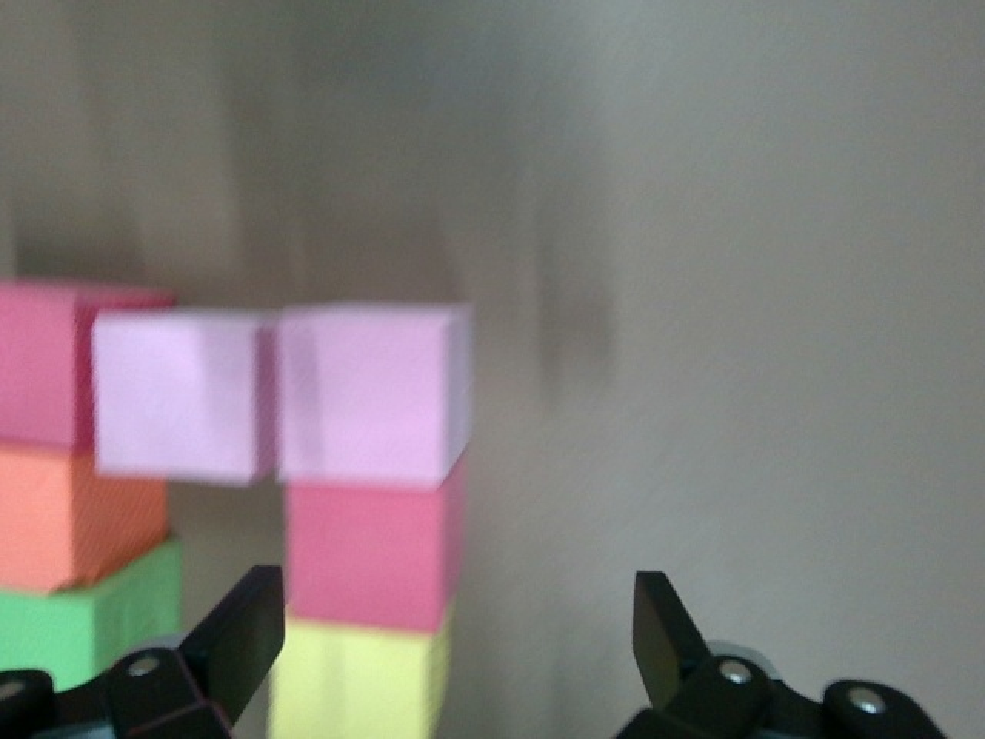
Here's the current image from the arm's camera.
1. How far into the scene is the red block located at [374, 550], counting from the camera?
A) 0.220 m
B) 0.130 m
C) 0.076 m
A
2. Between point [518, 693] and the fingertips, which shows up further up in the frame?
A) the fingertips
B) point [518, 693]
A
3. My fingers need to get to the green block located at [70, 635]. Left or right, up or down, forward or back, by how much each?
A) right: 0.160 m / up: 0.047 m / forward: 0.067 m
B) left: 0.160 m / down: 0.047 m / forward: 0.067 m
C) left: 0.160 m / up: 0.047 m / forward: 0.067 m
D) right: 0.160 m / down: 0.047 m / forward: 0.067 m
B
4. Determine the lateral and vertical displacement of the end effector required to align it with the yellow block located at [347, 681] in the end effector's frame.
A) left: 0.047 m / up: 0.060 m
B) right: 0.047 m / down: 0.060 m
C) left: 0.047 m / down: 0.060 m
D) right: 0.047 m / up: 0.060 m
C
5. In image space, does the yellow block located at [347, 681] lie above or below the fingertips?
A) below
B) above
A
